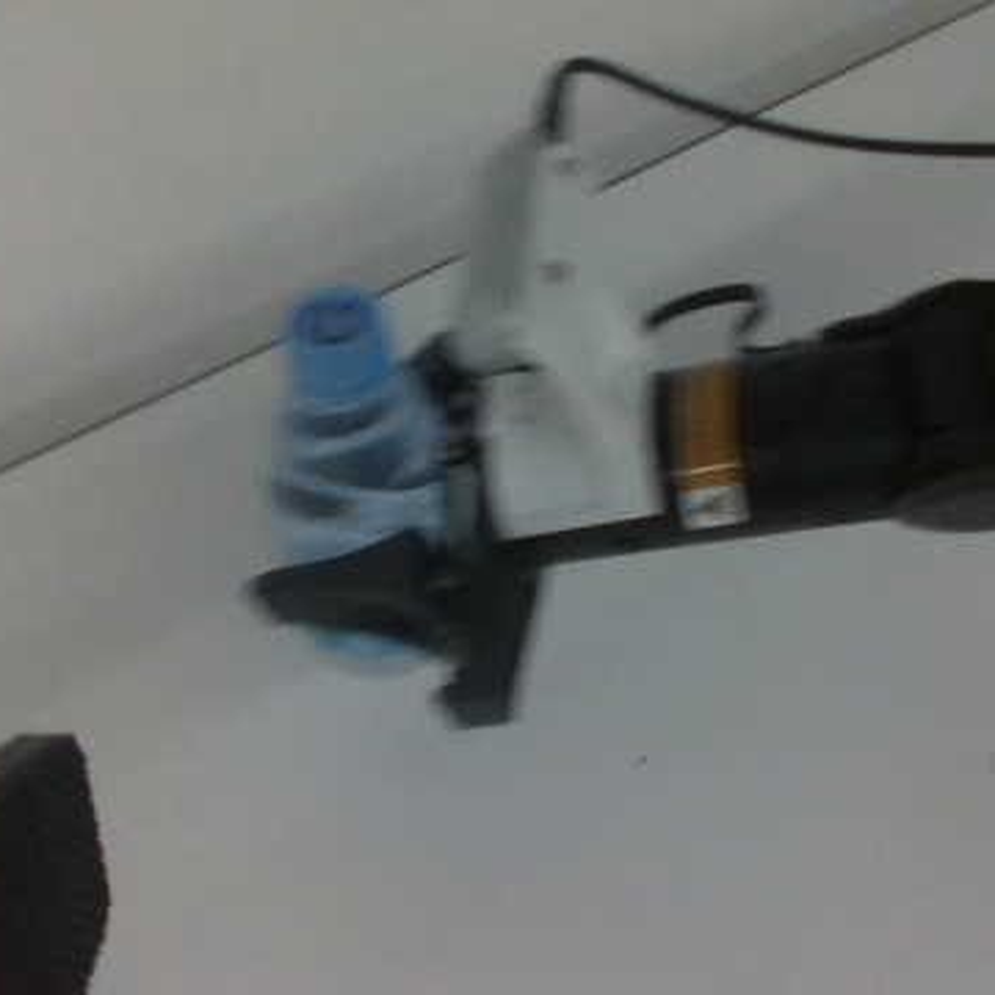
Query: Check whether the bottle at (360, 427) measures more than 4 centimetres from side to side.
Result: yep
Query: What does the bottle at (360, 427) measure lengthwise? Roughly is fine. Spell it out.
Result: eight centimetres
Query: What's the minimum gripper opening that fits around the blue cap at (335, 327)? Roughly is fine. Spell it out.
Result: three centimetres
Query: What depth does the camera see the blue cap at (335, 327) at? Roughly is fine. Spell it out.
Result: forty centimetres
